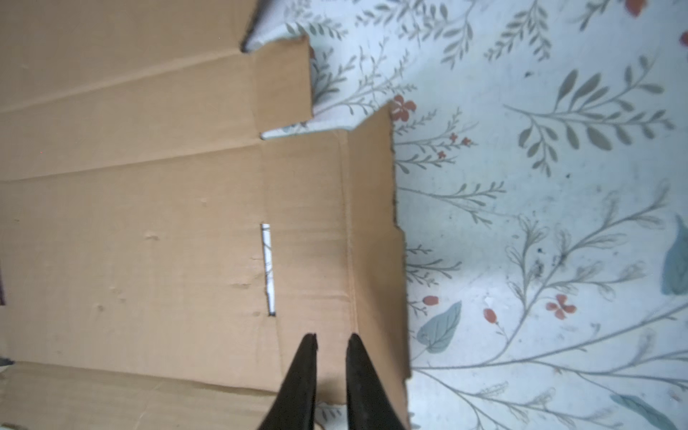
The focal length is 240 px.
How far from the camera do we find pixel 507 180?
125 mm

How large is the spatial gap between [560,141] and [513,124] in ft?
0.074

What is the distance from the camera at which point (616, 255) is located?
0.383 ft

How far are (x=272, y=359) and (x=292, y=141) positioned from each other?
136 millimetres

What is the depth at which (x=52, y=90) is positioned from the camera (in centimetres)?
19.2

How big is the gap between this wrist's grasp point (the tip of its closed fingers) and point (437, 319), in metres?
0.076

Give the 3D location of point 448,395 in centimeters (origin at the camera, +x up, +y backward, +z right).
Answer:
(-10.1, -14.0, 6.8)

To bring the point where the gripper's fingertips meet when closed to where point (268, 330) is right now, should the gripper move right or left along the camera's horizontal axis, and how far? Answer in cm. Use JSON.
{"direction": "left", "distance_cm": 4.1}

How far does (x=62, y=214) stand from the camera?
0.197 m

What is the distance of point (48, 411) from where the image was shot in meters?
0.221

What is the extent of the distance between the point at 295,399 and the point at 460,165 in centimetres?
12.4

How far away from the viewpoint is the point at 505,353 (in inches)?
5.17

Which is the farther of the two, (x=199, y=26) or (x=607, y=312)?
(x=199, y=26)

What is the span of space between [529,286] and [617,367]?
0.053 metres

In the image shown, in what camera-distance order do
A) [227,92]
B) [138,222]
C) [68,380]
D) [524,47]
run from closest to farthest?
[524,47] < [227,92] < [138,222] < [68,380]

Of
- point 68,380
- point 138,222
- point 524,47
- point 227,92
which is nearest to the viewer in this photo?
point 524,47

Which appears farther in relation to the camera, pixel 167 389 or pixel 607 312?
pixel 167 389

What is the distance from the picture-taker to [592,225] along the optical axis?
0.387 feet

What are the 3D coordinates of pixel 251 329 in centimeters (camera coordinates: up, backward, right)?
(-7.7, -16.4, -5.4)

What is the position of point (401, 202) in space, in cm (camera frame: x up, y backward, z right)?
(0.4, -13.8, 4.0)

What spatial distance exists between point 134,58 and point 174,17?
0.137 ft

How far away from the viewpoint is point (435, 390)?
14.1 centimetres

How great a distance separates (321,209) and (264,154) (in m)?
0.049

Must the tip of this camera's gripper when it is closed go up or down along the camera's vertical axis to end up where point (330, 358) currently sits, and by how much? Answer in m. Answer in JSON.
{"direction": "down", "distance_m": 0.038}

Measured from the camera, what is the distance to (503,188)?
0.126 m

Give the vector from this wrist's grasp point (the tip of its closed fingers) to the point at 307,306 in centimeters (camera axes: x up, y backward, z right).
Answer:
(-0.7, -6.0, -1.4)

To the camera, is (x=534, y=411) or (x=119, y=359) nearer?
(x=534, y=411)
